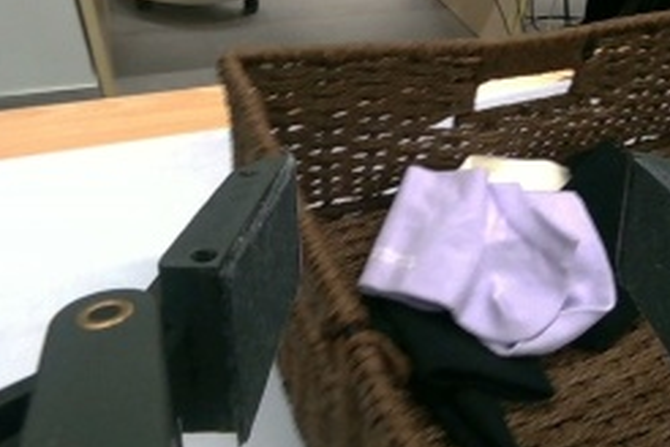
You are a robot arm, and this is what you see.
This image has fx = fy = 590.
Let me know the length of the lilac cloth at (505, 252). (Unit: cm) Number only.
12.7

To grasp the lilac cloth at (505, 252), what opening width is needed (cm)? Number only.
8.3

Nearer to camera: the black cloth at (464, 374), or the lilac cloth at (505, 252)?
black cloth

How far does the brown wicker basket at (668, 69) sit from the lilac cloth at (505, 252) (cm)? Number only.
21.3

